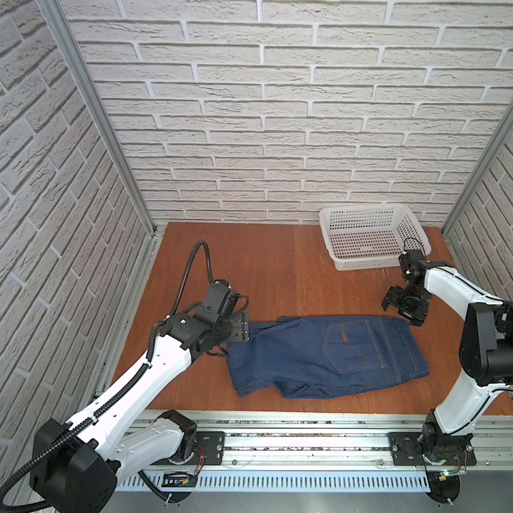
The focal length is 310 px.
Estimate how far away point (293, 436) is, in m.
0.781
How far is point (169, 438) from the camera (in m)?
0.608
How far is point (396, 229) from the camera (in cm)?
123.8
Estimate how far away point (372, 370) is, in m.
0.849
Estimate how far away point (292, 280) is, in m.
1.091
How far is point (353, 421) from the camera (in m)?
0.829
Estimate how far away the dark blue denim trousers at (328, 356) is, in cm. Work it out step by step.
Actual size ≈ 21.5 cm
Opposite edges: (327, 316), (329, 395)
Size in the image = √((329 - 327)² + (395 - 316)²) = 79 px
Depth = focal length × actual size / size in the image = 310 × 21.5 / 79 = 84.4 cm
